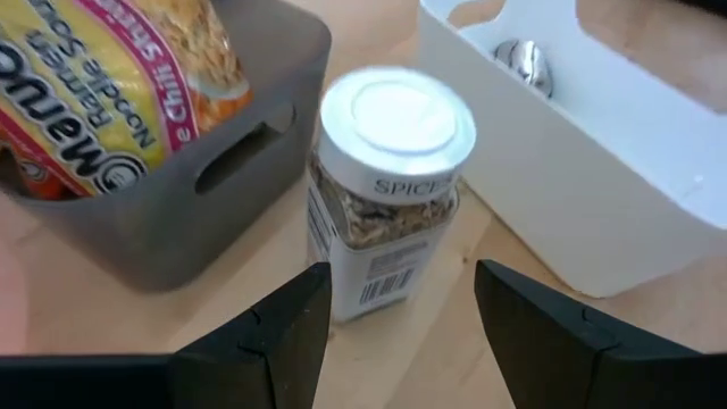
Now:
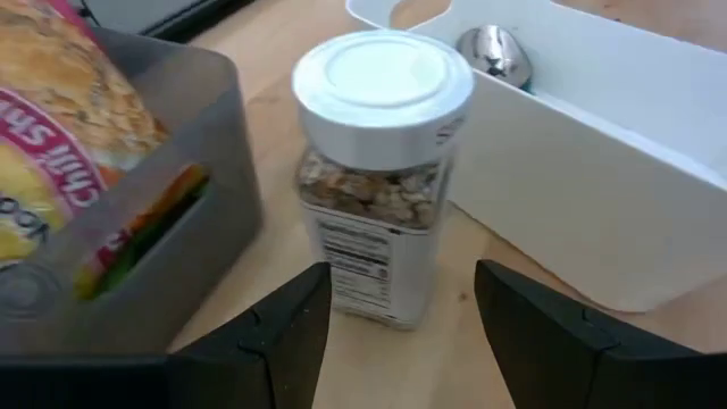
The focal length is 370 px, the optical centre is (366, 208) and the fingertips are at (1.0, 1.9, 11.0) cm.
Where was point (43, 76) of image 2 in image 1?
[161, 2]
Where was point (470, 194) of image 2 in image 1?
[484, 180]
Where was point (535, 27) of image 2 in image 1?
[562, 51]
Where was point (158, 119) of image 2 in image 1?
[238, 59]
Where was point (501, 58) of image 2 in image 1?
[531, 73]
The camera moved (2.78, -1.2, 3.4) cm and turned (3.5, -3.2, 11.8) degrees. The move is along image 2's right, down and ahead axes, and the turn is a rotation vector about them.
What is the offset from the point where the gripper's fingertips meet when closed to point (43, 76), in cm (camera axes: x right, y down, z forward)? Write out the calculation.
Same point in image 1: (161, 2)
Lens distortion: small
With the camera's turn undone = (161, 2) rotated by (-3.5, 3.2, -11.8) degrees = (159, 77)
Disparity in x = 159 − 43 = 116 px
Pixels from centre = 159 − 366 = -207 px
Depth = (focal length × move right − pixels from centre × move ahead) ÷ disparity = (370 × 2.78 − (-207) × 3.4) ÷ 116 = (1028.6 − (-703.8)) ÷ 116 = 1732.4 ÷ 116 = 14.9 cm
Right of the camera ≈ -13.2 cm
Down from the camera ≈ -5.4 cm
From the fingertips = (right, down, depth) − fingertips = (-13.2, -5.4, 14.9) − (1.0, 1.9, 11.0) = (-14.2, -7.3, 3.9) cm
Would closing now pinch that exact spot? no
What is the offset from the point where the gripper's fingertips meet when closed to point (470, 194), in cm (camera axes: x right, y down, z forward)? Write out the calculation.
Same point in image 1: (484, 180)
Lens distortion: small
With the camera's turn undone = (484, 180) rotated by (-3.5, 3.2, -11.8) degrees = (500, 176)
Disparity in x = 500 − 470 = 30 px
Pixels from centre = 500 − 366 = 134 px
Depth = (focal length × move right − pixels from centre × move ahead) ÷ disparity = (370 × 2.78 − 134 × 3.4) ÷ 30 = (1028.6 − 455.6) ÷ 30 = 573 ÷ 30 = 19.1 cm
Right of the camera = (x − centre x) × depth ÷ focal length = (470 − 366) × 19.1 ÷ 370 = 5.4 cm
Down from the camera = (y − centre y) × depth ÷ focal length = (194 − 208) × 19.1 ÷ 370 = -0.7 cm
From the fingertips = (right, down, depth) − fingertips = (5.4, -0.7, 19.1) − (1.0, 1.9, 11.0) = (4.4, -2.6, 8.1) cm
Would closing now pinch that exact spot? no
